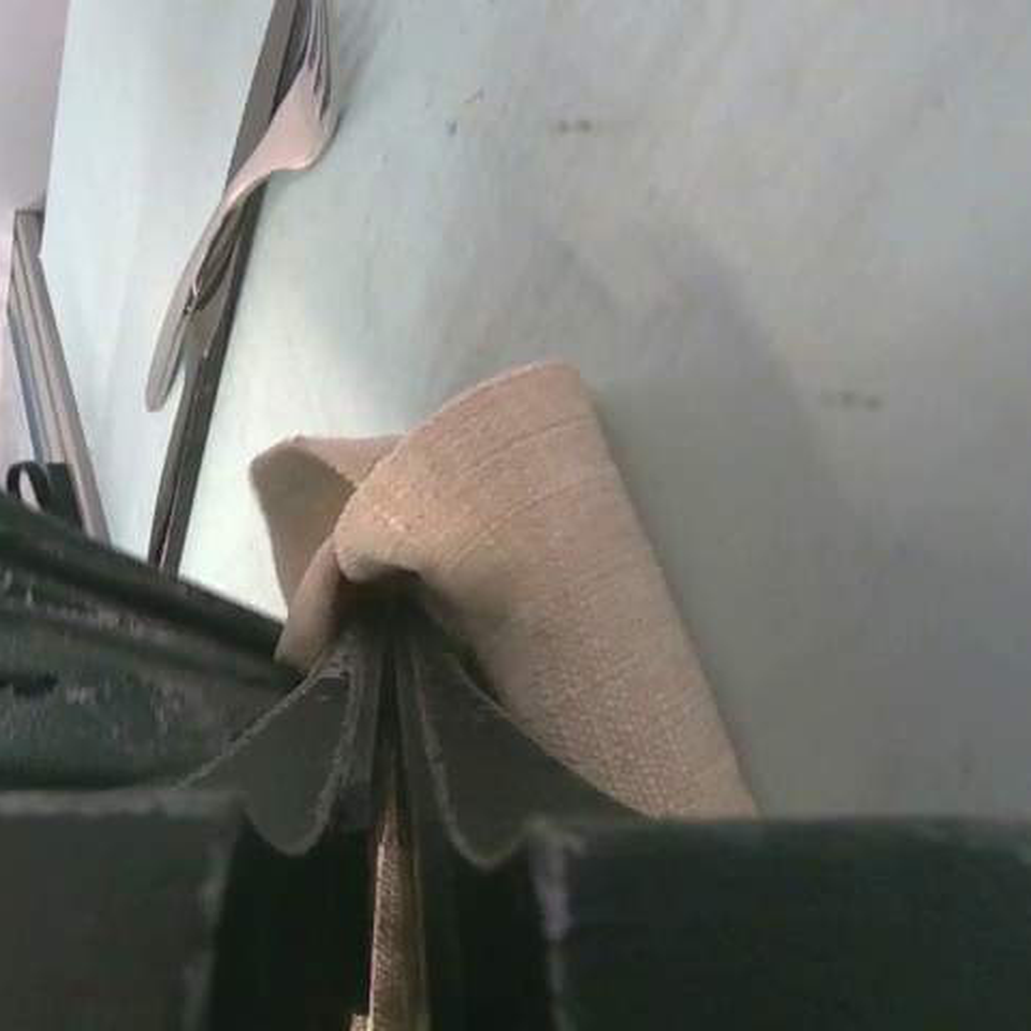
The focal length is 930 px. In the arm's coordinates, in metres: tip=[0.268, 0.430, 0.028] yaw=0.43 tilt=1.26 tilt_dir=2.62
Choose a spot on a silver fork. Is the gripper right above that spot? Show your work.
Silver fork: at (299, 129)
Where the gripper would land: (388, 620)
Gap right in the image: about -0.061 m
Gap up in the image: about 0.103 m
Image right, in the arm's axes = (cos(yaw), sin(yaw)) = (cos(0.43), sin(0.43)) = (0.909, 0.417)
Image up, in the arm's axes = (-sin(yaw), cos(yaw)) = (-0.417, 0.909)
Move = gap right * image right + gap up * image up = -0.061 * (0.909, 0.417) + 0.103 * (-0.417, 0.909) = (-0.098, 0.068) m
Target = tip + move = (0.268, 0.430) + (-0.098, 0.068) = (0.170, 0.498) m
Distance to move = sqrt((-0.098)^2 + 0.068^2) = 0.119 m
Lined up (within 0.02 m)? 0.119 >= 0.02, so no
